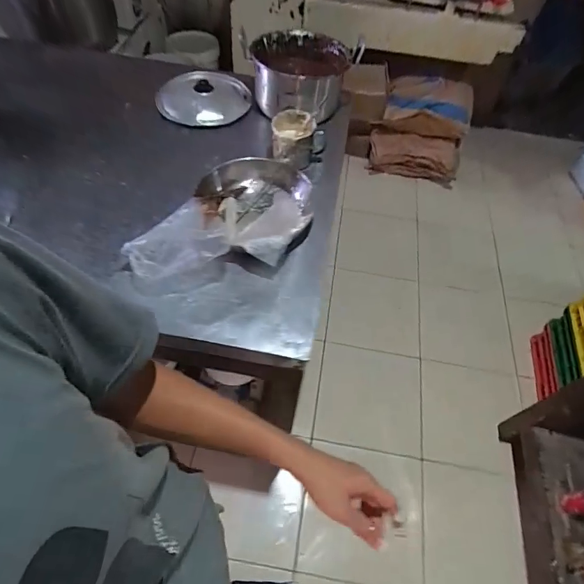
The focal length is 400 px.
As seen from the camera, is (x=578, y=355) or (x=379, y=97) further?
(x=379, y=97)

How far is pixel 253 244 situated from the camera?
2.541 feet

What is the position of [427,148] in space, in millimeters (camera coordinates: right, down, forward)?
(752, -799, 2211)

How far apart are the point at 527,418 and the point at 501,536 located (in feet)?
1.347

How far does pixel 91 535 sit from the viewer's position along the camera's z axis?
8.83 inches

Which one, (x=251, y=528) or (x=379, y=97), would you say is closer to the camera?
(x=251, y=528)

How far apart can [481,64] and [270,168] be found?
180.5cm

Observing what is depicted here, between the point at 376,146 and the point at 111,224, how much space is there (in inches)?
71.99

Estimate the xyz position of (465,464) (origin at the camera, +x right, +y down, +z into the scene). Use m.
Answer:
(0.629, 0.626, 1.447)

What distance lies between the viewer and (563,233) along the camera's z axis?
2.031 meters

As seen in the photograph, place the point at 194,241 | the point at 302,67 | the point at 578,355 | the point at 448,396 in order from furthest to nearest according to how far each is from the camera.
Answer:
the point at 448,396
the point at 578,355
the point at 302,67
the point at 194,241

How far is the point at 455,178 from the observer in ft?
7.385

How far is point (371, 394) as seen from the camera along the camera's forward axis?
1.640m

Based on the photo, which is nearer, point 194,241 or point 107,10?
point 194,241

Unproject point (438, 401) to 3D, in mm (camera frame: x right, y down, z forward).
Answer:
(594, 444, 1621)

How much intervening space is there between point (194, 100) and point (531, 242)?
1.795m

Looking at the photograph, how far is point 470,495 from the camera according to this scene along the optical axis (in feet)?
4.609

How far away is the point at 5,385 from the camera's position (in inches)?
8.42

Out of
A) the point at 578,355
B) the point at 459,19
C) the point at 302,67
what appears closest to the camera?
the point at 302,67

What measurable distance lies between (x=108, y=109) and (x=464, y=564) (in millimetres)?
1807

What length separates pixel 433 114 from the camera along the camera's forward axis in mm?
2041

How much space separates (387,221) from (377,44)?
0.927 m

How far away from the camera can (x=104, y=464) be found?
247 mm
